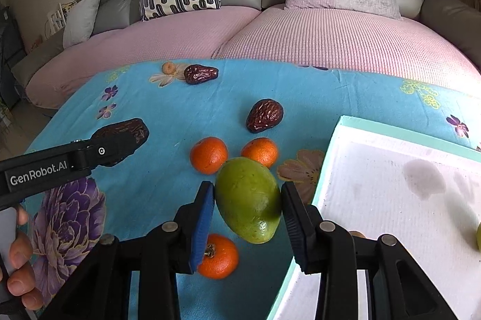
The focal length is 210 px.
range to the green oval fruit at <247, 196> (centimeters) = 10.6
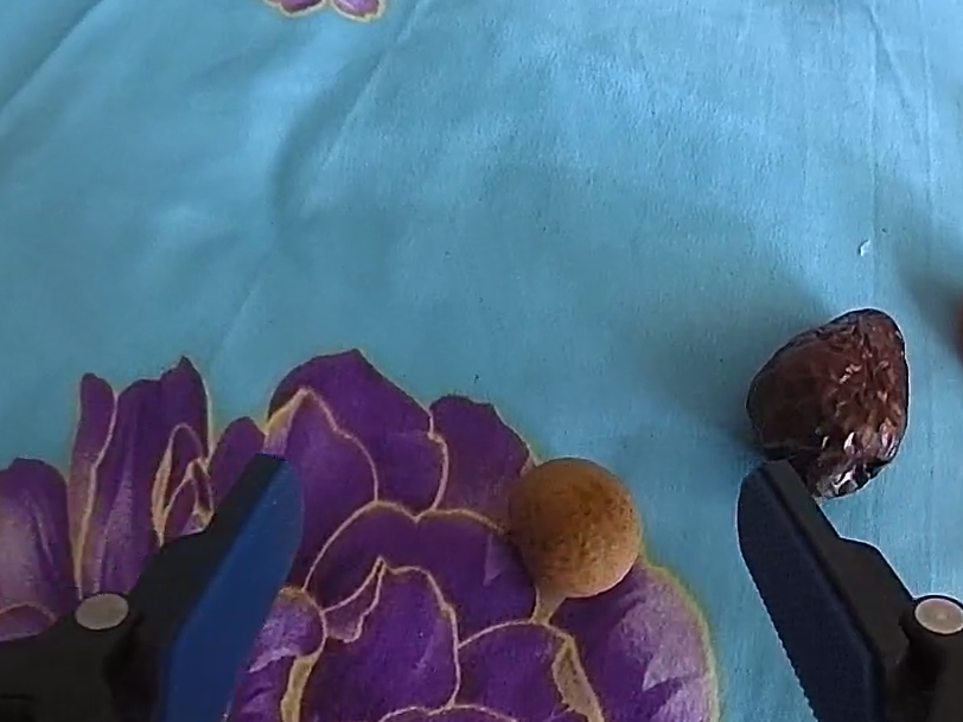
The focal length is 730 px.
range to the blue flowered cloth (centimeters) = 18.4
